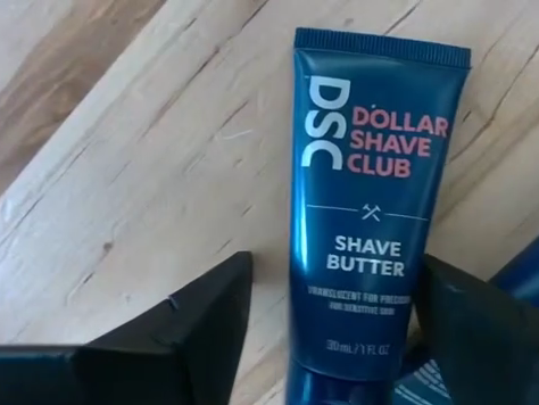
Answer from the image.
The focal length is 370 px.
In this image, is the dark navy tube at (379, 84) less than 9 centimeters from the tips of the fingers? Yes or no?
Yes
